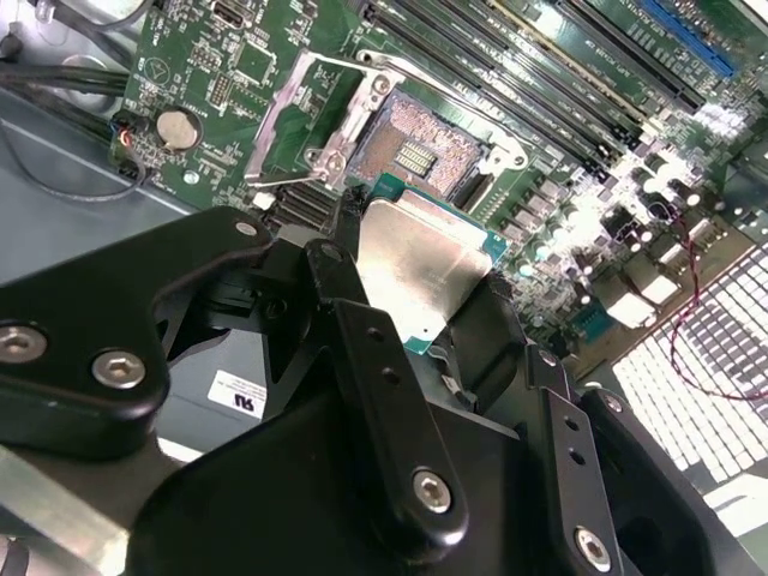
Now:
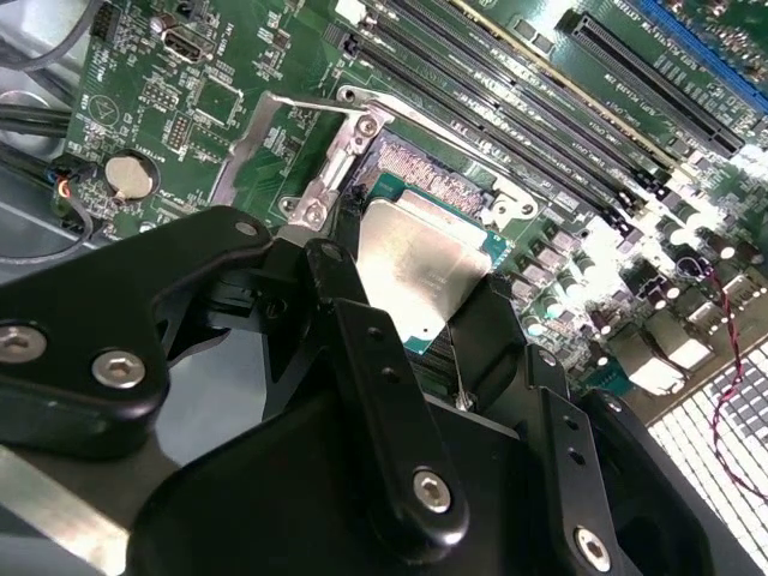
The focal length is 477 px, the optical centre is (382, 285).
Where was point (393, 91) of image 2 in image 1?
[403, 55]
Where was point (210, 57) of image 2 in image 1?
[249, 24]
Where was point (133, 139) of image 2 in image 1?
[181, 97]
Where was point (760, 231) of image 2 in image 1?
[724, 182]
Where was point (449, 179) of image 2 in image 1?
[451, 133]
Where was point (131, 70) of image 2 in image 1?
[182, 35]
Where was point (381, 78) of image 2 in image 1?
[393, 43]
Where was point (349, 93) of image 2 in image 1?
[367, 56]
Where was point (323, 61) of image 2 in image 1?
[345, 28]
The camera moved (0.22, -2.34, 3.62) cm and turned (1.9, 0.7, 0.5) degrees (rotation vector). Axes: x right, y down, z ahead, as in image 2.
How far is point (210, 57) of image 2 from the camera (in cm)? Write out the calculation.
Match in image 1: (249, 24)
Lens distortion: small
Corrected for the turn = (249, 24) rotated by (-1.9, -0.7, -0.5) degrees = (243, 45)
Shift in x = 243 - 210 = 33 px
Pixels from centre = 243 - 382 = -139 px
Depth = (focal length · move right - pixels from centre · move ahead) / shift = (477 · 0.22 - (-139) · 3.62) / 33 = (104.94 - (-503.18)) / 33 = 608.12 / 33 = 18.4 cm
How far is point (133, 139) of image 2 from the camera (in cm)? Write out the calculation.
Match in image 1: (181, 97)
Lens distortion: small
Corrected for the turn = (181, 97) rotated by (-1.9, -0.7, -0.5) degrees = (175, 116)
Shift in x = 175 - 133 = 42 px
Pixels from centre = 175 - 382 = -207 px
Depth = (focal length · move right - pixels from centre · move ahead) / shift = (477 · 0.22 - (-207) · 3.62) / 42 = (104.94 - (-749.34)) / 42 = 854.28 / 42 = 20.3 cm
